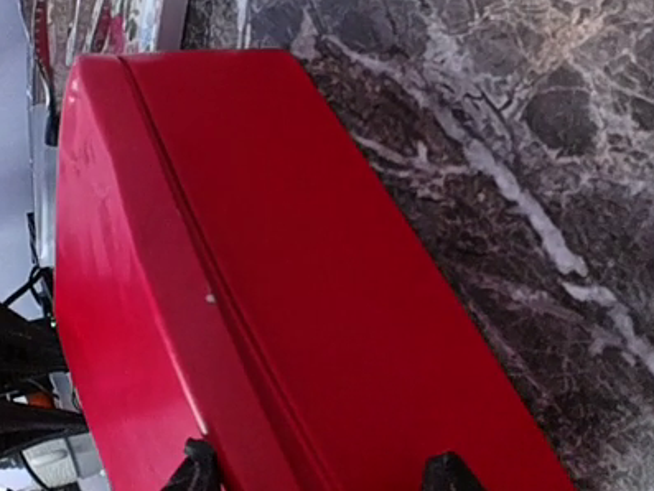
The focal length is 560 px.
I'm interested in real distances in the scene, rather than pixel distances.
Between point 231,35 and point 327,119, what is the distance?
68 millimetres

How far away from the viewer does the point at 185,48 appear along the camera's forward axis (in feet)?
0.722

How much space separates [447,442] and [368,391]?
20 mm

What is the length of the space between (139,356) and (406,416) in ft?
0.196

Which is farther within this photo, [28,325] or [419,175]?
[28,325]

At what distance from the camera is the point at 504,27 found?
0.349 ft

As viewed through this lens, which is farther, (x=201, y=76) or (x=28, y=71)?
(x=28, y=71)

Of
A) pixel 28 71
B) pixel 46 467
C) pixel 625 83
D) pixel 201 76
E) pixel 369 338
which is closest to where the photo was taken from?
pixel 625 83

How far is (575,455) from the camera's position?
0.114 meters

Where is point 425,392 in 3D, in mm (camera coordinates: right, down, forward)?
(20, 31, 113)

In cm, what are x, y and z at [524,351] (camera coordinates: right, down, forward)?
(4.4, 2.5, 12.1)

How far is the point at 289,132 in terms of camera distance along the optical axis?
141mm

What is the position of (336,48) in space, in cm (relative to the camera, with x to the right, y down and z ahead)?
(0.3, -5.4, 14.8)

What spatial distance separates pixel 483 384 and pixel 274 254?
54 millimetres

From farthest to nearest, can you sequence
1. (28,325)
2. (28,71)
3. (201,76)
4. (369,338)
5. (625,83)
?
(28,71), (28,325), (201,76), (369,338), (625,83)

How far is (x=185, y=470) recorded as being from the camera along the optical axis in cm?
8.6

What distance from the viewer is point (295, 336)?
0.363ft

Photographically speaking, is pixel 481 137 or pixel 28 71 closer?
pixel 481 137

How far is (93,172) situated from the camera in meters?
0.131

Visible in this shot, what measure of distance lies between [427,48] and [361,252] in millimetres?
50

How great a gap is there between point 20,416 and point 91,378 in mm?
116

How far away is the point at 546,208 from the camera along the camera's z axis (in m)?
0.110

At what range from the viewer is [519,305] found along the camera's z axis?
0.394ft
